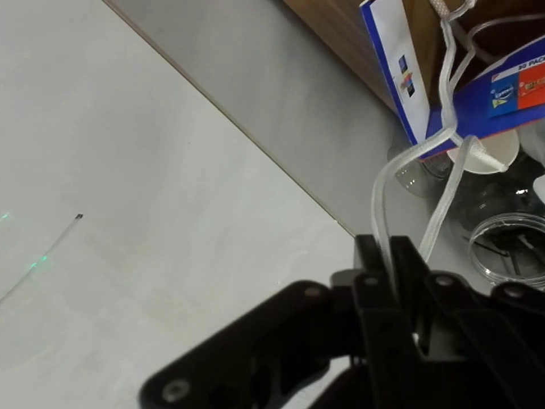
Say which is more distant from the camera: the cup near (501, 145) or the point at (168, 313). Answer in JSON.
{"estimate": "cup near (501, 145)"}
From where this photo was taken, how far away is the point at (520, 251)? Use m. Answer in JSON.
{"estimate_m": 0.602}
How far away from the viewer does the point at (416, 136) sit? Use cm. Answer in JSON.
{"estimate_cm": 40.7}
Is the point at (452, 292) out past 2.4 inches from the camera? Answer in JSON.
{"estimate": true}
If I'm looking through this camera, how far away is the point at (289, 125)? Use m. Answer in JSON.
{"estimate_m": 0.560}
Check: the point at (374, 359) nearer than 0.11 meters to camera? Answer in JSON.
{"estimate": true}
